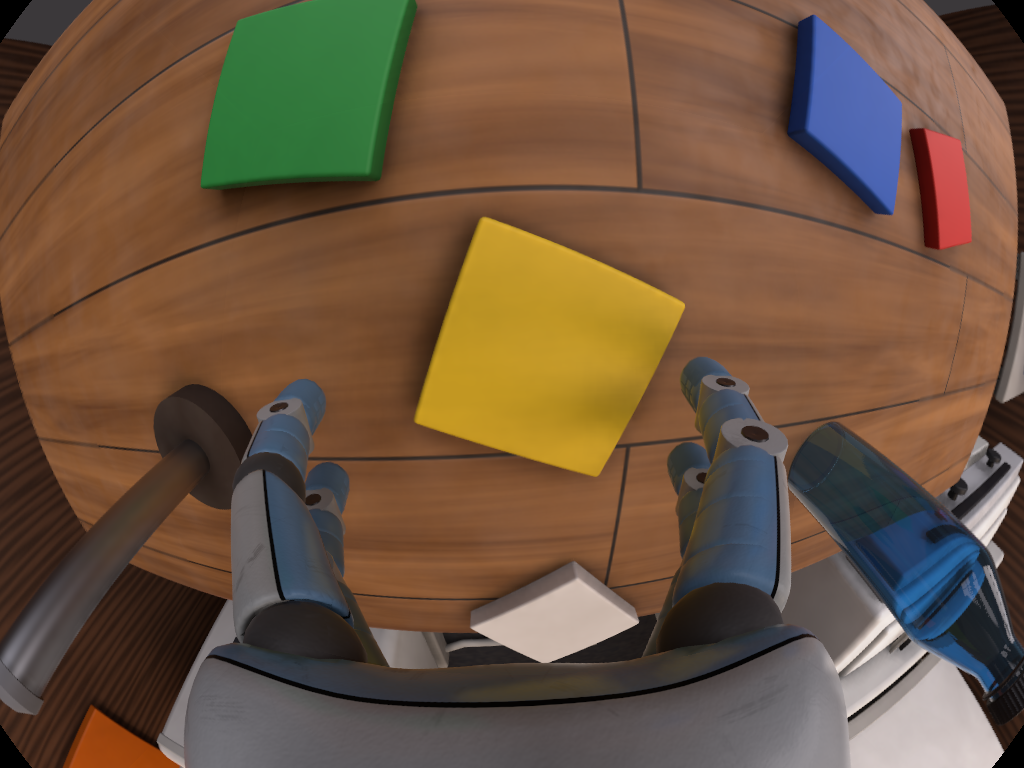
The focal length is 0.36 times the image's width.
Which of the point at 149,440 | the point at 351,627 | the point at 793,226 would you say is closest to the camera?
the point at 351,627

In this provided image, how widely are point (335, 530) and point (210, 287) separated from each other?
0.138 m

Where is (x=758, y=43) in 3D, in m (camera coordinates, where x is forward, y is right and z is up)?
(0.098, 0.124, 0.171)

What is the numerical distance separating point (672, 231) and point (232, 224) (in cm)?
20.1

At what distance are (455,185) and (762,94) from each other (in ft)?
0.518

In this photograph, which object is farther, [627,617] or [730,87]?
[627,617]

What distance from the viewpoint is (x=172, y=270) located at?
13.2cm

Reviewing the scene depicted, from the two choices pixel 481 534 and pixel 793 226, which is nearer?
pixel 793 226

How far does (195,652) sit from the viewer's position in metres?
1.006

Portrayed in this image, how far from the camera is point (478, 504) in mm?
189

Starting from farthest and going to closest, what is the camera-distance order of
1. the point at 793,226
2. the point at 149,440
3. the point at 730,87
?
the point at 149,440, the point at 793,226, the point at 730,87

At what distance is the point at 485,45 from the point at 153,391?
0.870 feet

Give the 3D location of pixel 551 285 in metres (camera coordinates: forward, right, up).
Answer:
(0.132, 0.014, 0.036)

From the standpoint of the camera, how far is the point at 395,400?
0.165 metres

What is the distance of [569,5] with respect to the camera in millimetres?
98

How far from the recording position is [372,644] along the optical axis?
2.73 inches

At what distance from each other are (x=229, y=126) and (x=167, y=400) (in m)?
0.144

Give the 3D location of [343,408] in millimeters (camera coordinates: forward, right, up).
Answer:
(166, -81, -12)

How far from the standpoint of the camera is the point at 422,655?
1.235 m

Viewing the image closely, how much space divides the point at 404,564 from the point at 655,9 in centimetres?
33.2

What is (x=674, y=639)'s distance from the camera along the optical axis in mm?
37

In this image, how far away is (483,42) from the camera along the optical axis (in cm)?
10.6

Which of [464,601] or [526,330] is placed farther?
[464,601]
